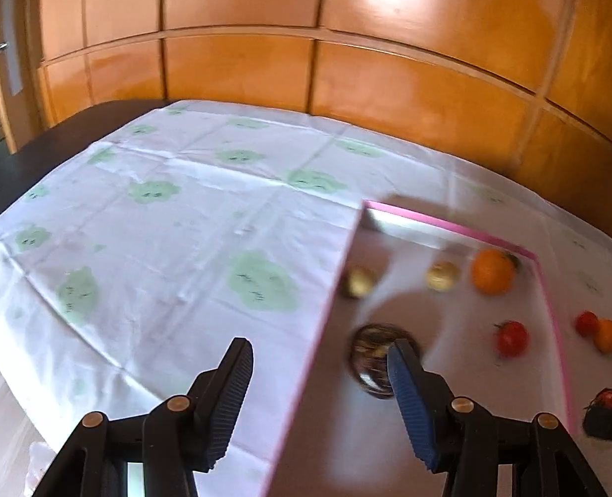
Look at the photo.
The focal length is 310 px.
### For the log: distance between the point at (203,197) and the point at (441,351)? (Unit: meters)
roughly 0.272 meters

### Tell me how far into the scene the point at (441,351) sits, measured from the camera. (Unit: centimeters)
roughly 19.6 centimeters

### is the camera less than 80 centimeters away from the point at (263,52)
yes

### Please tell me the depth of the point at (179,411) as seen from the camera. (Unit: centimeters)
roughly 6.9 centimeters

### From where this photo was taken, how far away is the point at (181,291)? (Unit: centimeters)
roughly 22.3 centimeters

